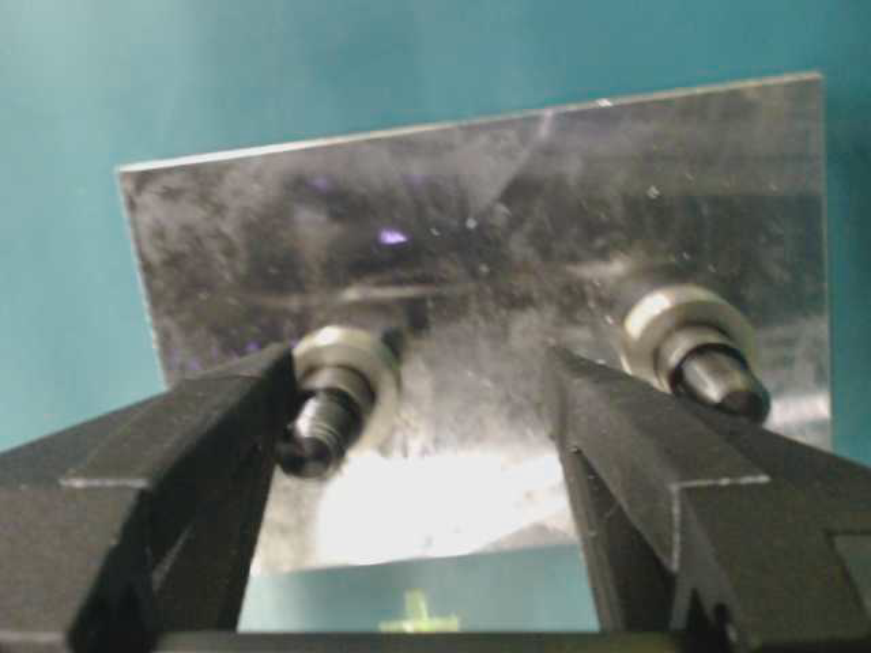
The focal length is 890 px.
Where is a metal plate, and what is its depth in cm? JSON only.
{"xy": [482, 237], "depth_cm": 19.0}
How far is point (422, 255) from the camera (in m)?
0.192
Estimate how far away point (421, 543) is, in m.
0.210
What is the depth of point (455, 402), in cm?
20.1
